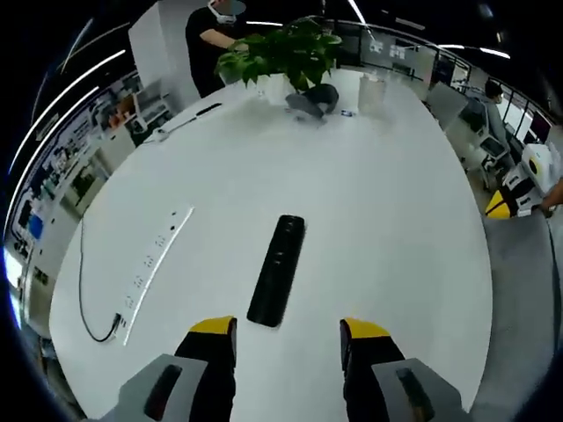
Operator: Can you tell how far the black remote control @ 277,270 is from the camera (mm)? Answer in a sentence.
Robot: The distance from the camera to the black remote control @ 277,270 is 223 mm.
Operator: Report the depth value at the spot at 222,201. Measure in mm. Answer in a sentence.
Robot: The z-distance from the camera to the spot at 222,201 is 308 mm.
Operator: Pick the farther one: the white power strip @ 151,268 or the spot at 320,131. Answer in a sentence.
Robot: Between the white power strip @ 151,268 and the spot at 320,131, the one lying at greater depth is the spot at 320,131.
Operator: Looking at this photo, would you say the round white table @ 369,202 is nearer to the camera than the spot at 355,170?
Robot: yes
Operator: Please tell me the depth of the spot at 177,100 as seen from the camera. Measure in mm. Answer in a sentence.
Robot: Relative to the camera, the spot at 177,100 sits at a depth of 1666 mm.
Operator: How far is the white power strip @ 151,268 to the round white table @ 369,202 (mm)? Answer in a sentence.
Robot: The distance of the white power strip @ 151,268 from the round white table @ 369,202 is about 384 mm.
Operator: Tell me how far into the scene the spot at 326,163 sits, measured from the camera. Measure in mm. Answer in a sentence.
Robot: The camera's distance to the spot at 326,163 comes out to 342 mm.
Operator: The spot at 166,319 — depth (mm)? Answer in a sentence.
Robot: The picture puts the spot at 166,319 at a depth of 200 mm.
